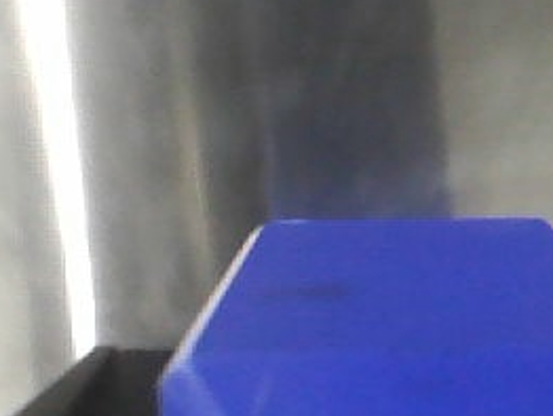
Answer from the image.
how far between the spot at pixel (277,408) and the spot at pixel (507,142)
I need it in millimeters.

133

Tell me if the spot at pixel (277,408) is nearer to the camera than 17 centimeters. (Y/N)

Y

